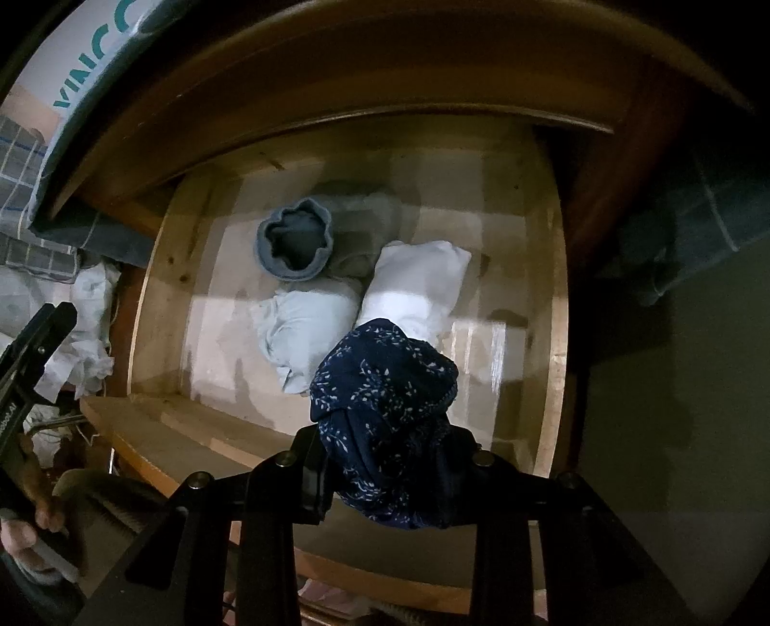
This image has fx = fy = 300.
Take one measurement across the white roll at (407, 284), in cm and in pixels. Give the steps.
Physical span: about 5.9 cm
Edge pixels: (374, 274), (457, 300)
Span in pixels = sqrt((457 - 374)^2 + (300 - 274)^2) = 87 px
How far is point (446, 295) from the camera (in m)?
0.189
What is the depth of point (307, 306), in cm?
20.5
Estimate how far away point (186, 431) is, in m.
0.181
